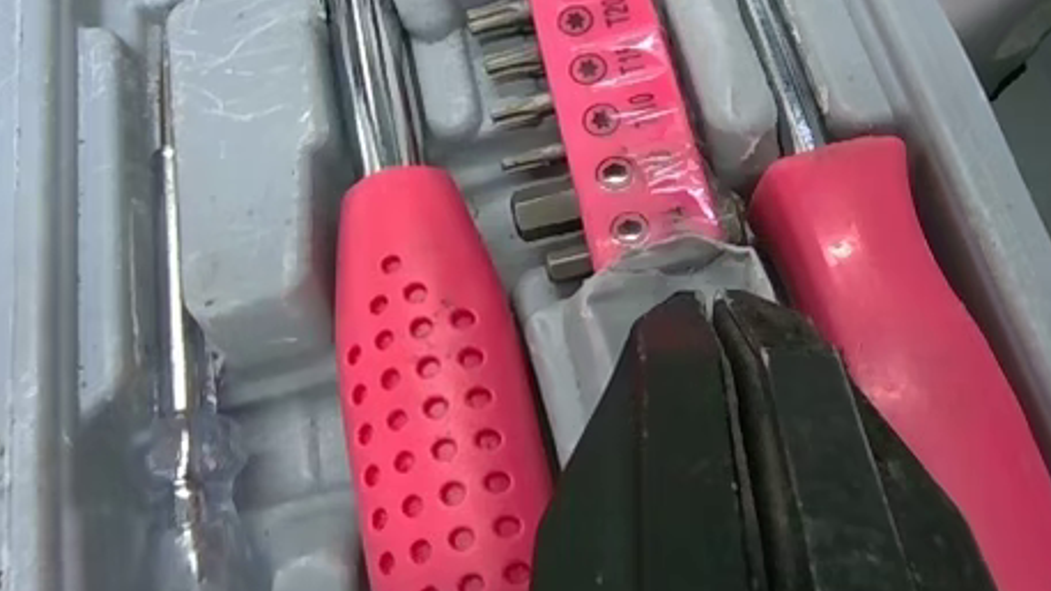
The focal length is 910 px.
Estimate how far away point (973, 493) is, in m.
0.088
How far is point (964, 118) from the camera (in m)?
0.108
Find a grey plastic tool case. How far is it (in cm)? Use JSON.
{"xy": [28, 12], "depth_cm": 12.1}
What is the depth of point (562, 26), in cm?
11.7
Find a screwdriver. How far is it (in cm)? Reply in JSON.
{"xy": [838, 224], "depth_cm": 10.3}
